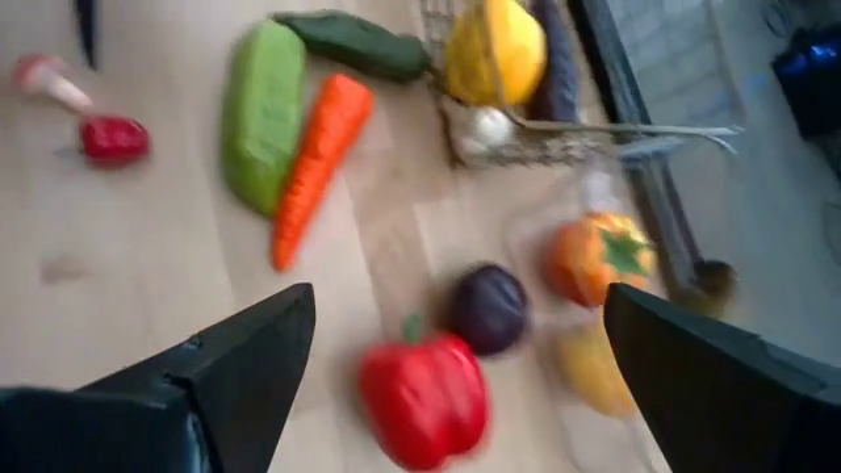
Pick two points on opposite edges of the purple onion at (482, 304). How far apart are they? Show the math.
True size ≈ 5.9 cm
Edge pixels: (456, 281), (520, 337)
Apparent size = √((520 − 456)² + (337 − 281)²) = 85 px
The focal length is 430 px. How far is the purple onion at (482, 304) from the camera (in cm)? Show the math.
Distance from the camera = focal length × true size ÷ apparent size = 430 × 5.9 ÷ 85 = 29.8 cm
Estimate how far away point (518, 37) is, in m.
0.326
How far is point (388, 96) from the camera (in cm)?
35.5
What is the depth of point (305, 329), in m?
0.100
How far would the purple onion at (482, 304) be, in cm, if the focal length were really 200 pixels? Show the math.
Distance from the camera = focal length × true size ÷ apparent size = 200 × 5.9 ÷ 85 = 13.9 cm
